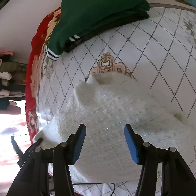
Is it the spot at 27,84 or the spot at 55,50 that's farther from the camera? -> the spot at 27,84
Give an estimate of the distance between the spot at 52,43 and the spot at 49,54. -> roughly 5.8 cm
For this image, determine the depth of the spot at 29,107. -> roughly 55.7 cm
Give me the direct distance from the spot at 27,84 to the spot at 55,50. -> roughly 52.4 cm
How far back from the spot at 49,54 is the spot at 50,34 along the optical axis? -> roughly 18.8 cm
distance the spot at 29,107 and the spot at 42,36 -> roughly 60.0 cm
